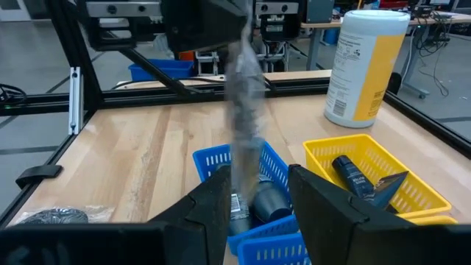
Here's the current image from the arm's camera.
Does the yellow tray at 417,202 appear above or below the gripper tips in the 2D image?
Below

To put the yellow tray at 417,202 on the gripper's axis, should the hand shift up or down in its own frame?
Down

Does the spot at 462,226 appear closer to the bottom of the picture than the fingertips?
Yes

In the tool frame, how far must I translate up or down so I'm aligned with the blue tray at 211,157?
102 mm down

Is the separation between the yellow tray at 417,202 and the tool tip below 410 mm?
Yes

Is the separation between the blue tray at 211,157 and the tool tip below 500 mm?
Yes

